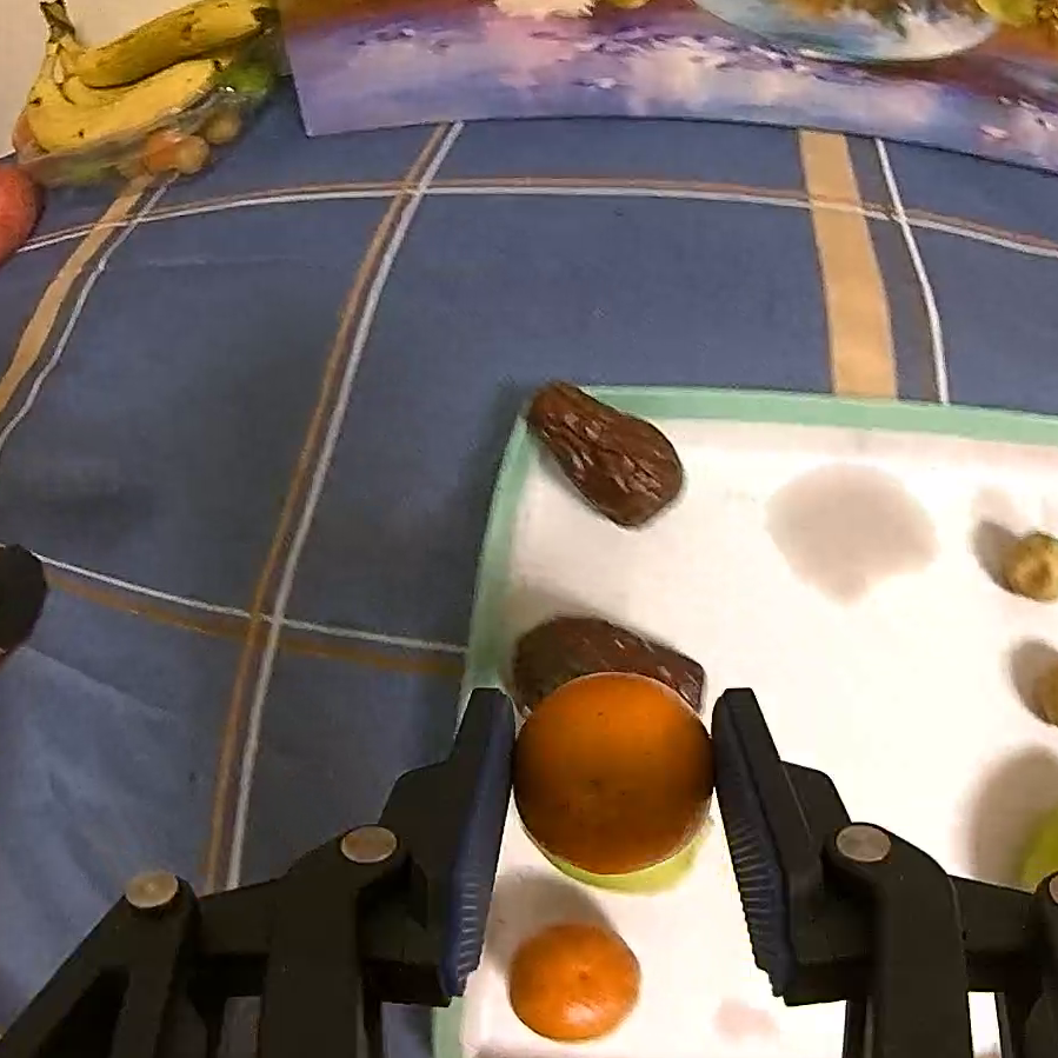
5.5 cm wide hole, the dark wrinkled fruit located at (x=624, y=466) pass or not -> Yes.
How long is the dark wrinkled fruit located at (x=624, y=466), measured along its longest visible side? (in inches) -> Around 2.1 in long.
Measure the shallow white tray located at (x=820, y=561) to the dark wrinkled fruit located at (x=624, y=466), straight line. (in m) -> About 0.074 m, straight-line.
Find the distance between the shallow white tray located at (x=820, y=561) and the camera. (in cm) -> Approximately 23.4 cm.
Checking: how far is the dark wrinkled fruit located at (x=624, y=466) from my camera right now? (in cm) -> Around 21.9 cm.
